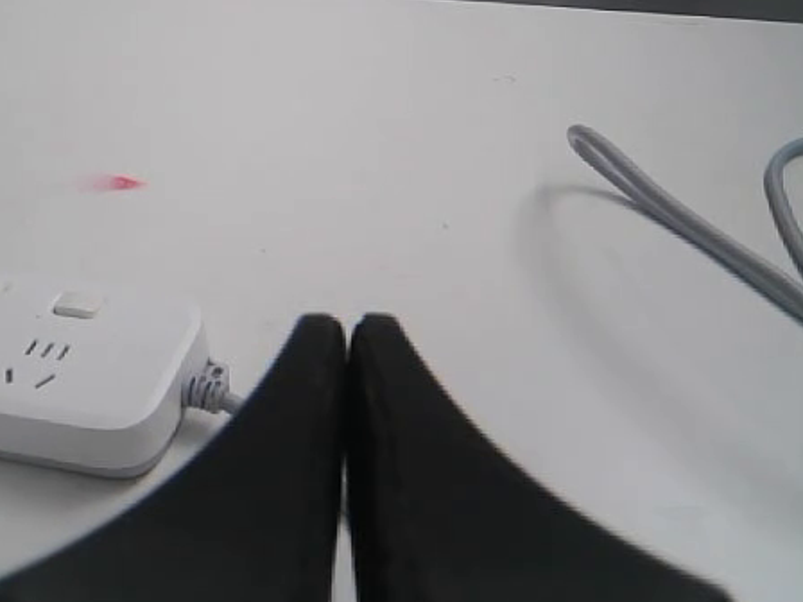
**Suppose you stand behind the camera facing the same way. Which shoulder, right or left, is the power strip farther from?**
Right

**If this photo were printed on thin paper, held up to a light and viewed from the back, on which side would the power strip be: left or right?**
Right

